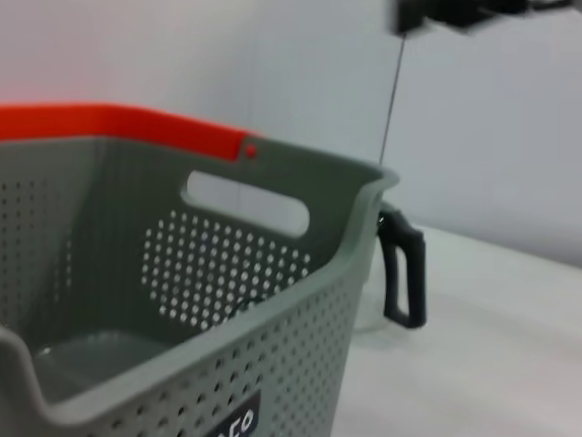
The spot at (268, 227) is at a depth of 45.0 centimeters.
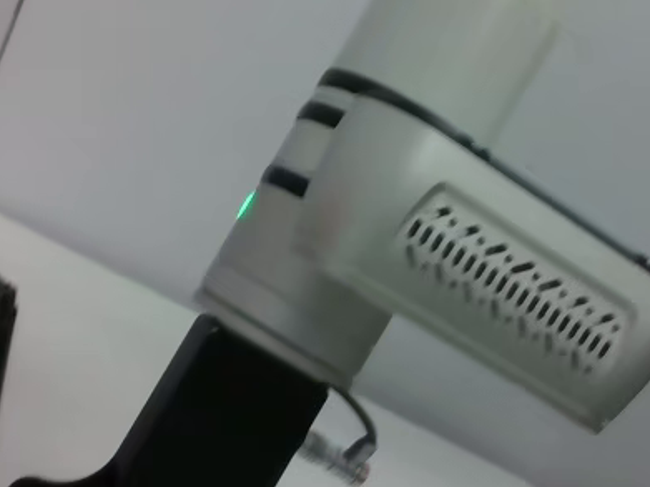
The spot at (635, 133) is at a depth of 84.4 centimeters.
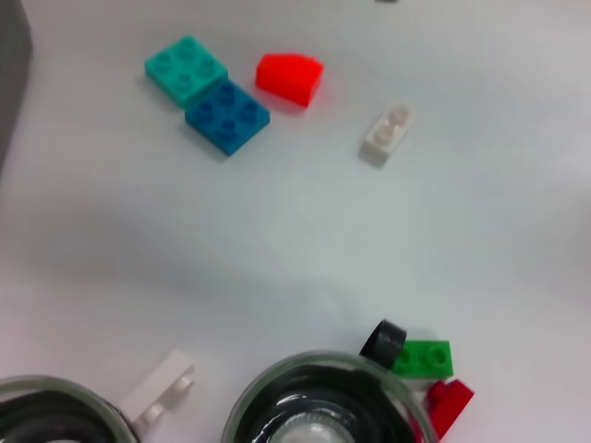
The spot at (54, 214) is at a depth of 26.7 centimeters.
